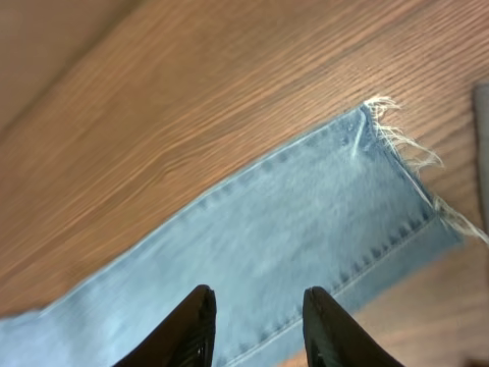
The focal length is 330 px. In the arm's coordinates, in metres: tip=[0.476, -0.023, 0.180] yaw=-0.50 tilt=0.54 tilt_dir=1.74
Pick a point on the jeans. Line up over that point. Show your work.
Jeans: pixel (323, 219)
Spot straight below the gripper: (338, 222)
Gap right in the image ~ -0.012 m
Gap up in the image ~ 0.001 m
Image right, in the arm's axes = (cos(yaw), sin(yaw)) = (cos(-0.50), sin(-0.50)) = (0.878, -0.479)
Image up, in the arm's axes = (-sin(yaw), cos(yaw)) = (0.479, 0.878)
Move = gap right * image right + gap up * image up = -0.012 * (0.878, -0.479) + 0.001 * (0.479, 0.878) = (-0.010, 0.007) m
New position = tip + move = (0.476, -0.023) + (-0.010, 0.007) = (0.466, -0.016) m
Distance to move = sqrt((-0.010)**2 + 0.007**2) = 0.012 m
Already lined up (within 0.02 m)? 0.012 < 0.02, so yes
